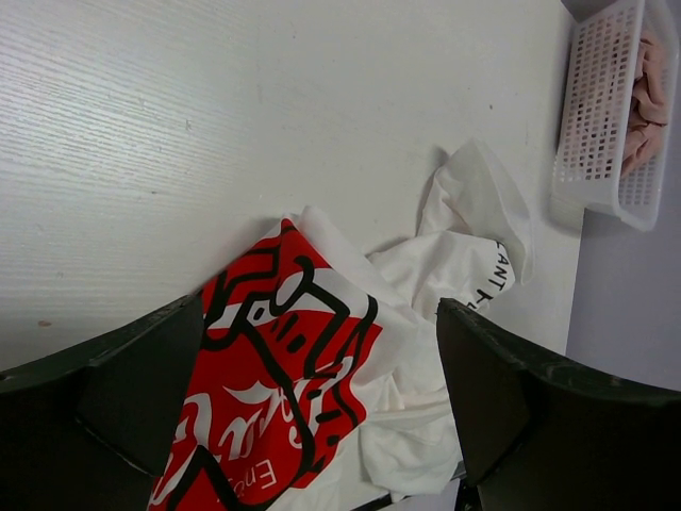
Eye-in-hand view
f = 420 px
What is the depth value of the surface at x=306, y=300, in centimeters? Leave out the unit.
24.3
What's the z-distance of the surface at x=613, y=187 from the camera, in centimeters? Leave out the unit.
58.4
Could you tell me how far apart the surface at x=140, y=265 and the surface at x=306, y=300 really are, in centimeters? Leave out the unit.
11.7
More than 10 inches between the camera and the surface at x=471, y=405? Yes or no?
no
